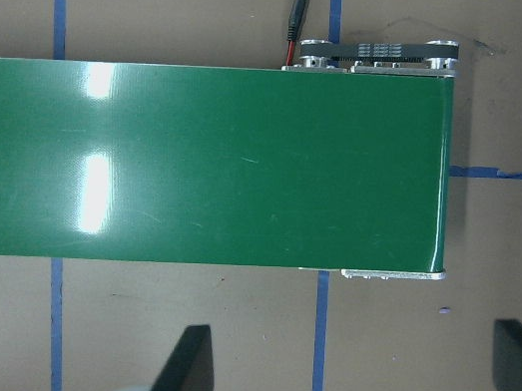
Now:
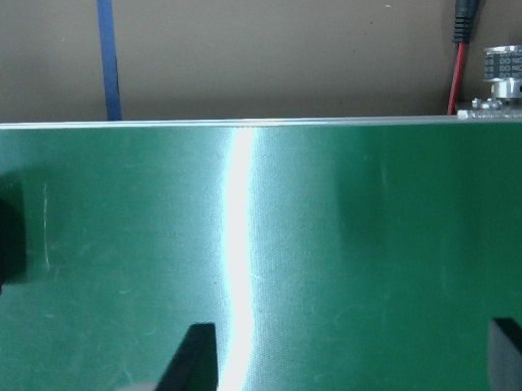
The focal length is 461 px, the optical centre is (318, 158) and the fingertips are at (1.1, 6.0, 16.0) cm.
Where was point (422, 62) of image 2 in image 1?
[269, 49]
